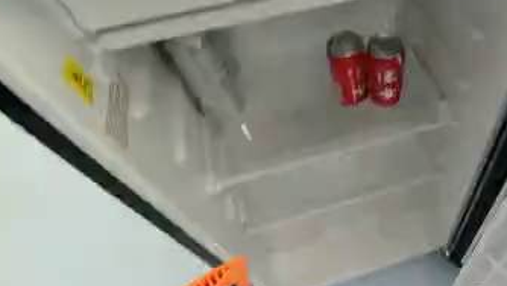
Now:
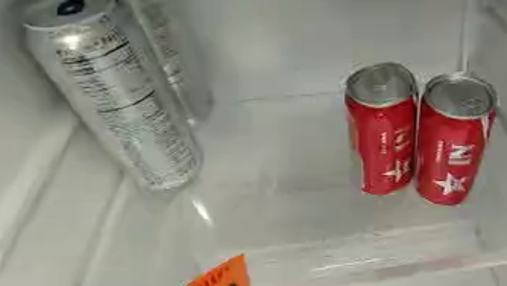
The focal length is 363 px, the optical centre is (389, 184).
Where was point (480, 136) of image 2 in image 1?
[398, 65]
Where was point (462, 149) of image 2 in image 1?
[390, 73]
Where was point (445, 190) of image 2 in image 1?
[386, 97]
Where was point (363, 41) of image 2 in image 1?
[325, 10]
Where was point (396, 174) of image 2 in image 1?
[359, 92]
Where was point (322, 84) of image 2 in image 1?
[302, 42]
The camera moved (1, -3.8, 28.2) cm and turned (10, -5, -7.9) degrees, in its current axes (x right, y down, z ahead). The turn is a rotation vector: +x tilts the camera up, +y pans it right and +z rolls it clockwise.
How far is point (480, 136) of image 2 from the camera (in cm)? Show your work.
Same point in image 1: (398, 65)
Lens distortion: small
Corrected for the turn = (398, 65) rotated by (-10, 5, 7.9) degrees = (440, 136)
Parallax in x = 440 - 480 = -40 px
Pixels from centre = 440 - 389 = 51 px
Depth = (focal length * move right - pixels from centre * move ahead) / parallax = (363 * 1 - 51 * 28.2) / (-40) = (363 - 1438.2) / (-40) = -1075.2 / (-40) = 26.9 cm
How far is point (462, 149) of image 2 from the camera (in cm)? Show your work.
Same point in image 1: (390, 73)
Lens distortion: small
Corrected for the turn = (390, 73) rotated by (-10, 5, 7.9) degrees = (432, 142)
Parallax in x = 432 - 462 = -30 px
Pixels from centre = 432 - 389 = 43 px
Depth = (focal length * move right - pixels from centre * move ahead) / parallax = (363 * 1 - 43 * 28.2) / (-30) = (363 - 1212.6) / (-30) = -849.6 / (-30) = 28.3 cm
